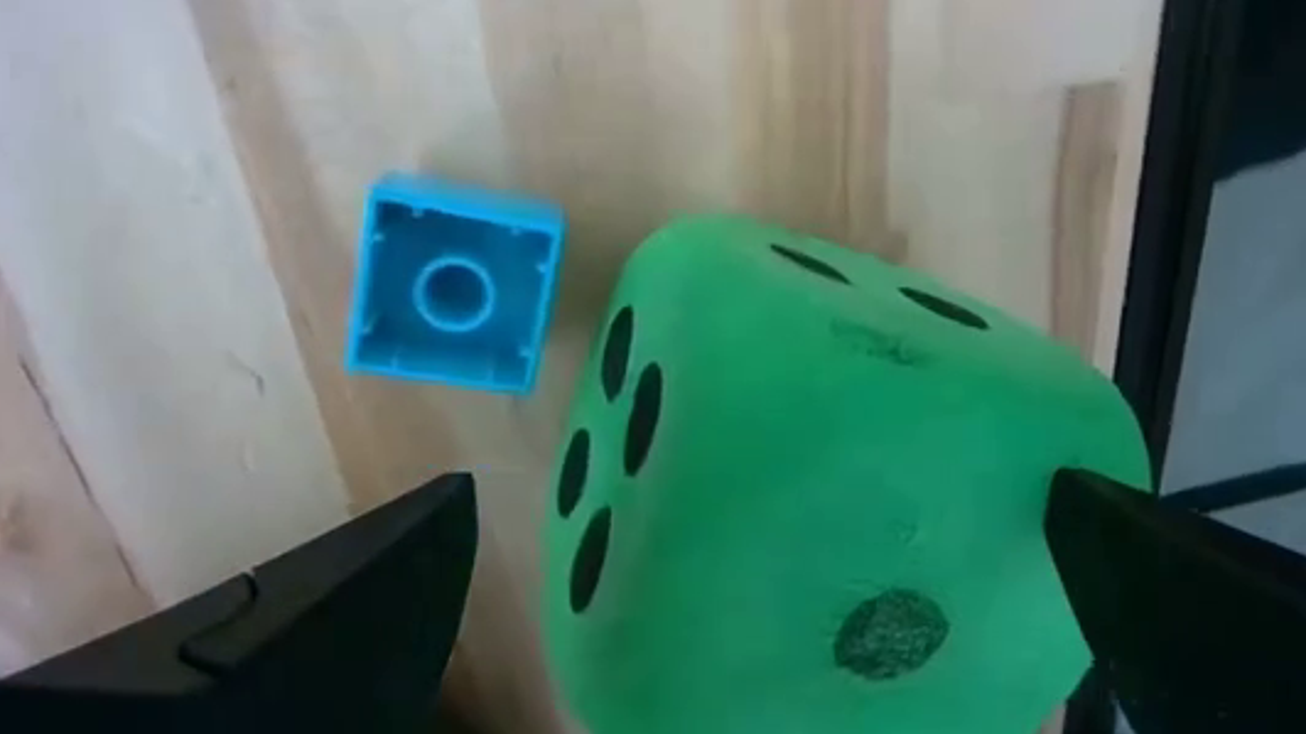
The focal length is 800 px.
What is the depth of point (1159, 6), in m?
0.165
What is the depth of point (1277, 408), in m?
0.220
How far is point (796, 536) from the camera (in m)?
0.100
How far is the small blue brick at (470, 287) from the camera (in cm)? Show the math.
True span ≈ 3.1 cm
Edge pixels: (357, 271), (551, 299)
Span in pixels = sqrt((551 - 357)^2 + (299 - 271)^2) = 196 px
Depth = focal length * true span / span in pixels = 800 * 3.1 / 196 = 12.7 cm
